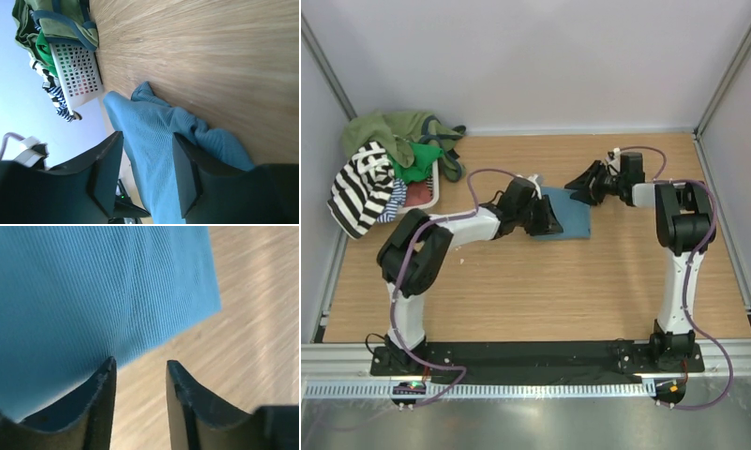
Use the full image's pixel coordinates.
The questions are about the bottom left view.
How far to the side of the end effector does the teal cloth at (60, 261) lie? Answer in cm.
Left by 3.7 cm.
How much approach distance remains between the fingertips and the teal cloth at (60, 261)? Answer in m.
0.026 m.
